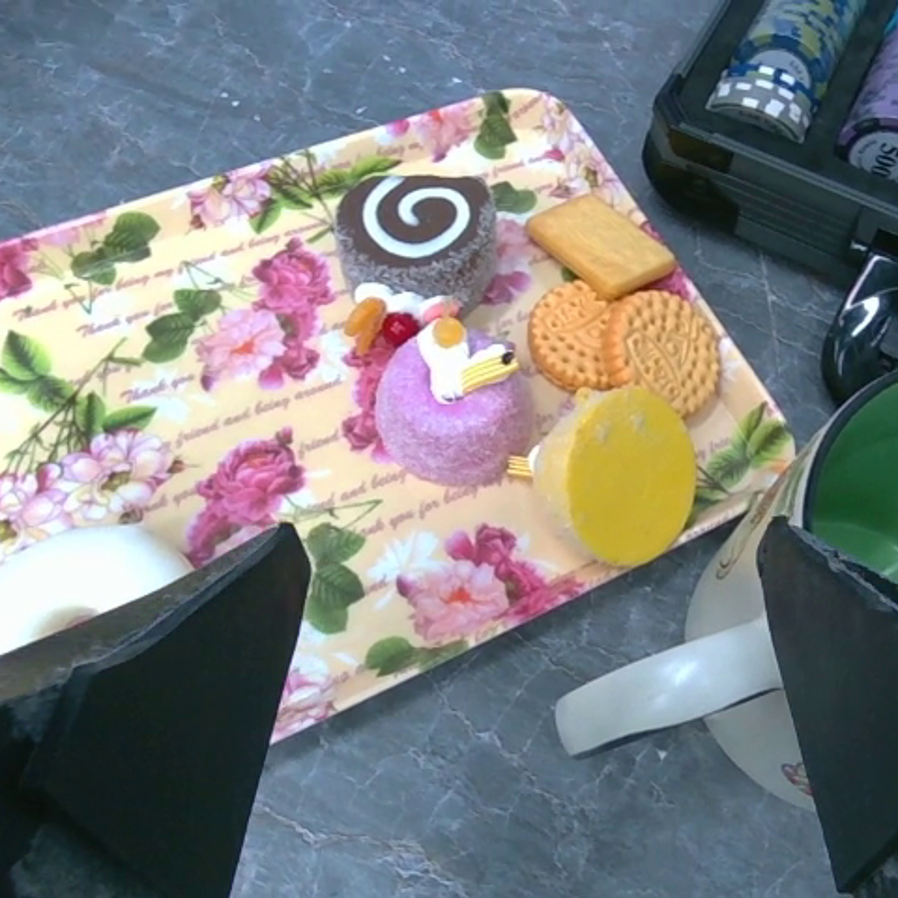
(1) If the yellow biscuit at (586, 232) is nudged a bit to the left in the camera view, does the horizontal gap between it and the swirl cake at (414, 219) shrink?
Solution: Yes.
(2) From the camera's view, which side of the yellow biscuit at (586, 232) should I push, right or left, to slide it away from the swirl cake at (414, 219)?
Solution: Left.
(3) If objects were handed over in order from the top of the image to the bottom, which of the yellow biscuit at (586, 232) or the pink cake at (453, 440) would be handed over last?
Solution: The pink cake.
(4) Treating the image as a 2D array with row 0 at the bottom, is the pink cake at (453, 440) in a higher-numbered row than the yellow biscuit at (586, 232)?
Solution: No.
